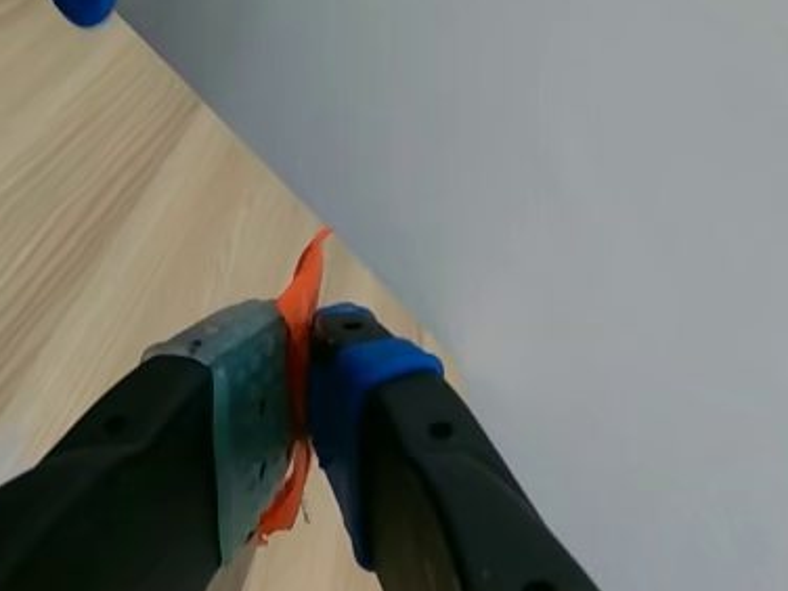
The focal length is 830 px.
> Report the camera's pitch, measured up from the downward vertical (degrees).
65 degrees
